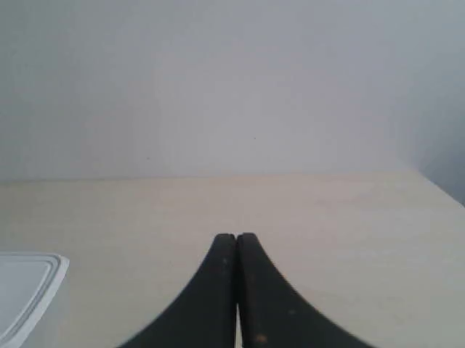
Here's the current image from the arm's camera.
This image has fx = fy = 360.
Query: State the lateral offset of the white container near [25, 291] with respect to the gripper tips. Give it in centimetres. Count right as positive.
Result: -22.5
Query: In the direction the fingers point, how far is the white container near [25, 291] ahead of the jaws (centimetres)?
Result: 22.3
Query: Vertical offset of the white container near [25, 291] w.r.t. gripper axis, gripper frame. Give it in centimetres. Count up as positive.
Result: -20.1
